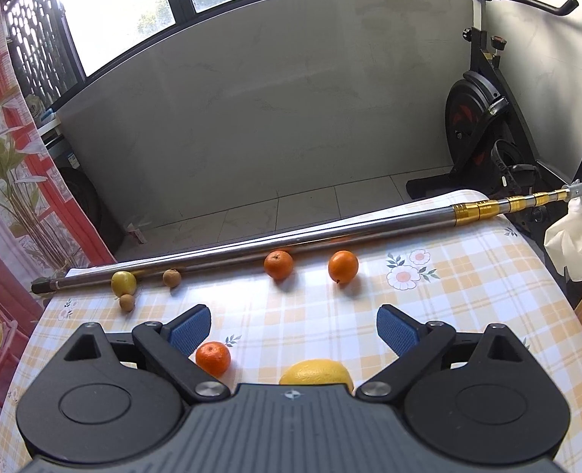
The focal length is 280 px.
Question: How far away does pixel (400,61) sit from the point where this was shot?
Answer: About 100 cm.

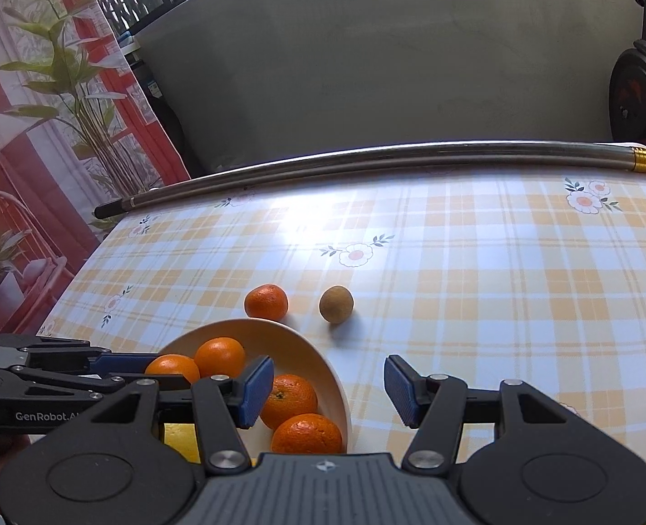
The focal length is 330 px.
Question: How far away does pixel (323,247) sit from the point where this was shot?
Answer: About 32 cm.

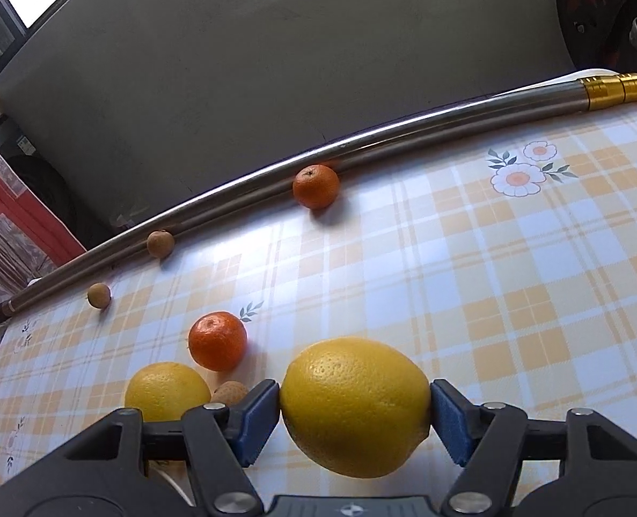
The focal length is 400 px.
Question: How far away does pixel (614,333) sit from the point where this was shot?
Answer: About 16 cm.

